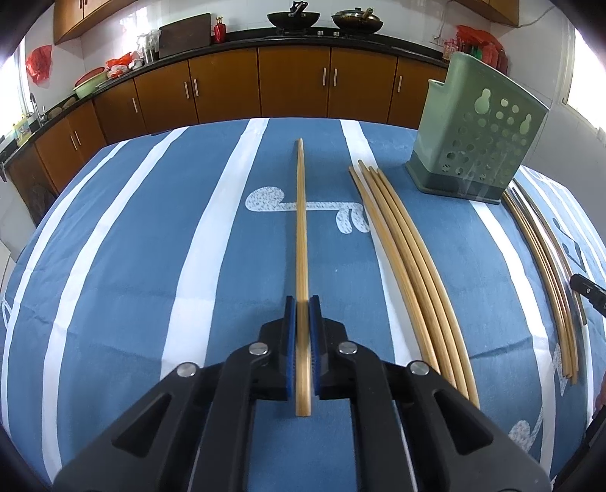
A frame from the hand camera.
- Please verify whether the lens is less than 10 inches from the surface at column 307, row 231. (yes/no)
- Yes.
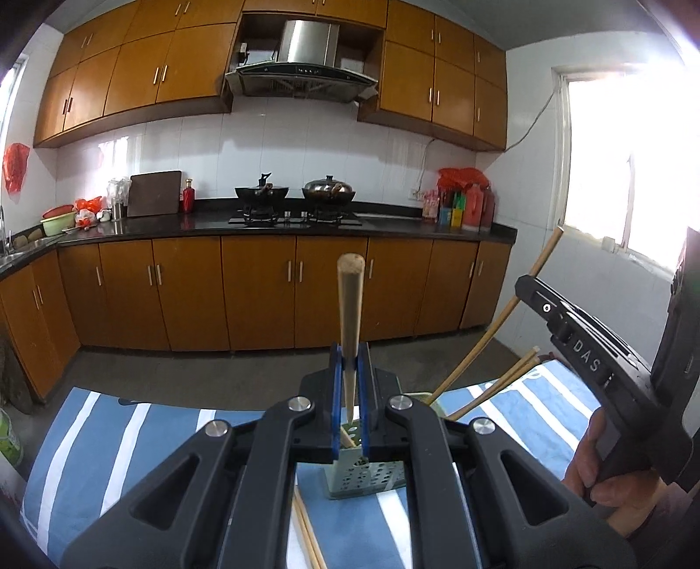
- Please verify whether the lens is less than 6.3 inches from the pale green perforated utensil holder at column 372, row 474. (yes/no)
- No.
